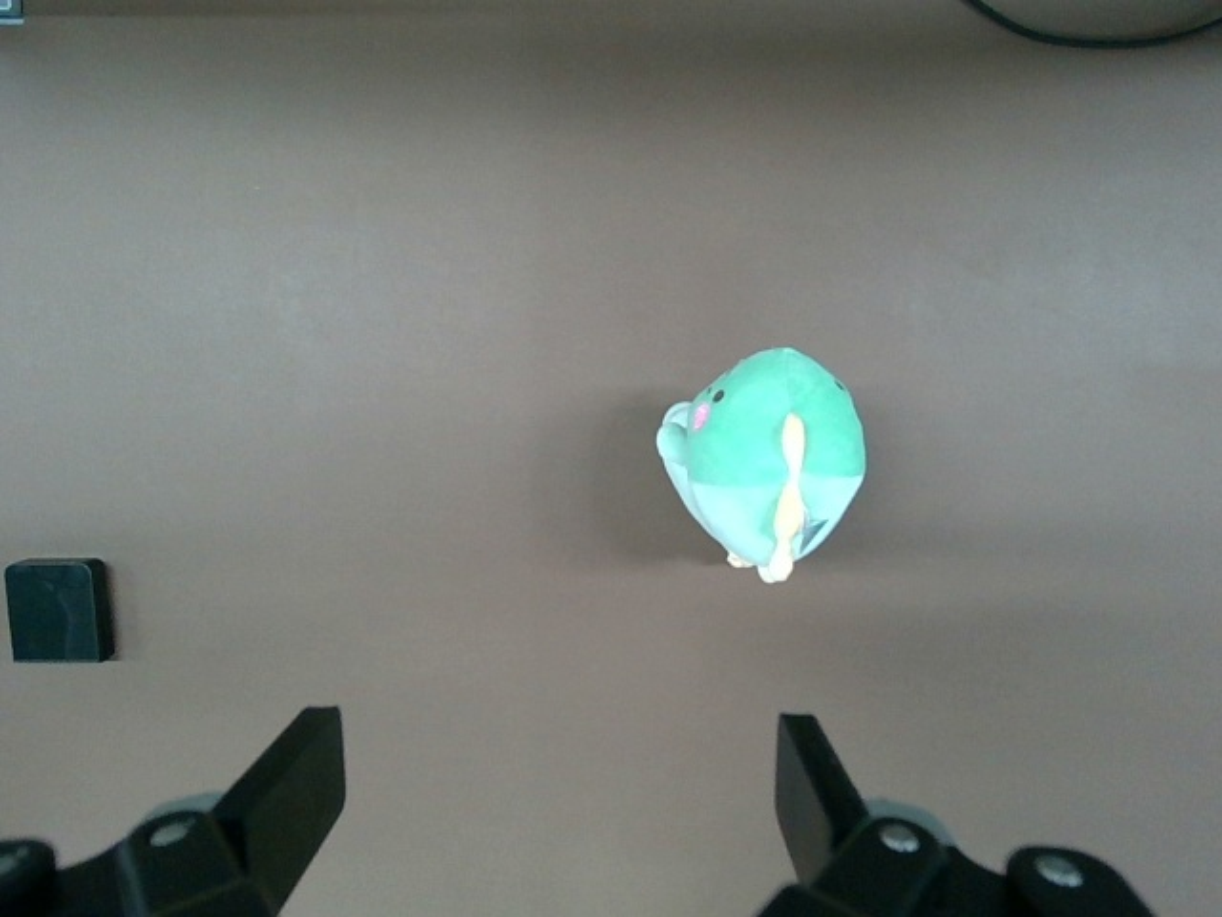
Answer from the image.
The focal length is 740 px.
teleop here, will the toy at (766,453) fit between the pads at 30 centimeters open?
yes
